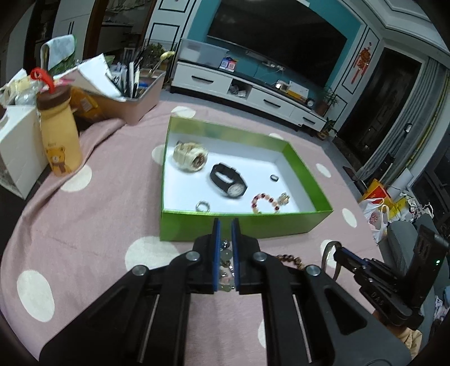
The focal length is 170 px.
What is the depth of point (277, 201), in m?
0.335
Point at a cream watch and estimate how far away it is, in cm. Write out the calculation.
Position in the image: (191, 156)
Edge pixels: (173, 153), (206, 160)
Apparent size = sqrt((206 - 173)**2 + (160 - 153)**2) = 34 px
True size ~ 6.1 cm
Depth = focal length * true size / apparent size = 170 * 6.1 / 34 = 30.5 cm
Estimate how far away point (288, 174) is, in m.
0.384
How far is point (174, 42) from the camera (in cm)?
144.4
